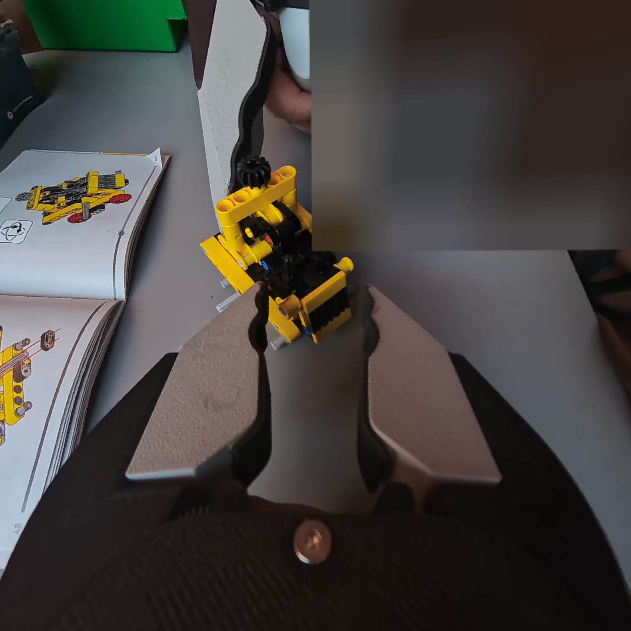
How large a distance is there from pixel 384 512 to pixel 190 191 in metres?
0.223

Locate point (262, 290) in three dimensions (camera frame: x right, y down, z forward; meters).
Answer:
(-0.020, -0.009, 0.123)

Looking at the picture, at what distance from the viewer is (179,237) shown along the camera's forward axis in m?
0.203

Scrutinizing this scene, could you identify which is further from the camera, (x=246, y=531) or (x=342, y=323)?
(x=342, y=323)

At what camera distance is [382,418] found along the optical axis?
0.073 m

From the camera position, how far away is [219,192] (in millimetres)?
155

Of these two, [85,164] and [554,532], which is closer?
[554,532]

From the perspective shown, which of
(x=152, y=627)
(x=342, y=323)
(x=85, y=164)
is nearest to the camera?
(x=152, y=627)

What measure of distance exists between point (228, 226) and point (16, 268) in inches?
5.31

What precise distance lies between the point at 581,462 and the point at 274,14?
0.867 ft

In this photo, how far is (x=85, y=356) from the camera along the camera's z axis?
0.497 feet

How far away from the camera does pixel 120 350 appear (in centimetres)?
17.0

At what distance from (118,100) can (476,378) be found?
0.323 m

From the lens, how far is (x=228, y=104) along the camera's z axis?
0.476 feet

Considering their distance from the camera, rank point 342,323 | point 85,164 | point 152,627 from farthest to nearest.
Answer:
point 85,164 > point 342,323 > point 152,627

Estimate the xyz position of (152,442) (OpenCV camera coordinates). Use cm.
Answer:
(-3.5, 2.7, 6.8)

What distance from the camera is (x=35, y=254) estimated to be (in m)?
0.178

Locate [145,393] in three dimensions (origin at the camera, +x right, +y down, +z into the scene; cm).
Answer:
(-4.2, 1.9, 8.0)

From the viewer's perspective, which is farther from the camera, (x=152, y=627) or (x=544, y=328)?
(x=544, y=328)

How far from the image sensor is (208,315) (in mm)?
181

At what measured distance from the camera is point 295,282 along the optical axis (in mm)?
142

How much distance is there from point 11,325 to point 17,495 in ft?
0.251

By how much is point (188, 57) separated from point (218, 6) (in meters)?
0.186
